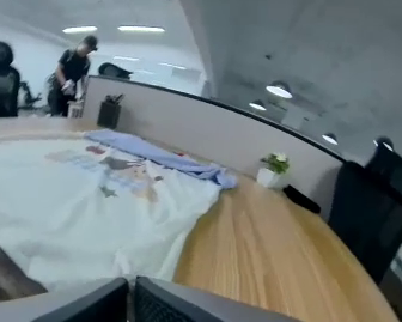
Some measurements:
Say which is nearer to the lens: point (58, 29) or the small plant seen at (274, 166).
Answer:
the small plant seen at (274, 166)
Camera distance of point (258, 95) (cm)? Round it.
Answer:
approximately 638 cm
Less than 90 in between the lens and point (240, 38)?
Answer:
no
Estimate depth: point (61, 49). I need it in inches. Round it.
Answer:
approximately 184 in
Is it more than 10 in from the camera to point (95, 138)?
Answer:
yes
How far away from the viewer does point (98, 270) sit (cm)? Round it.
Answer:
approximately 11 cm
